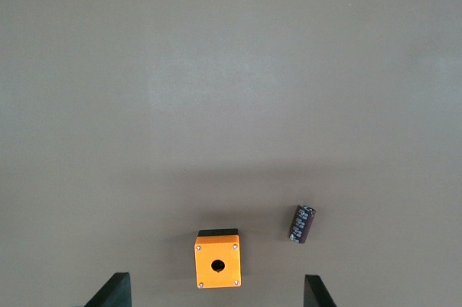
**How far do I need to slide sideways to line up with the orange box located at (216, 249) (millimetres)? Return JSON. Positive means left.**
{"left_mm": 23}

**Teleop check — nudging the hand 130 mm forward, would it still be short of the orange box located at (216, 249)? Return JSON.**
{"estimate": true}

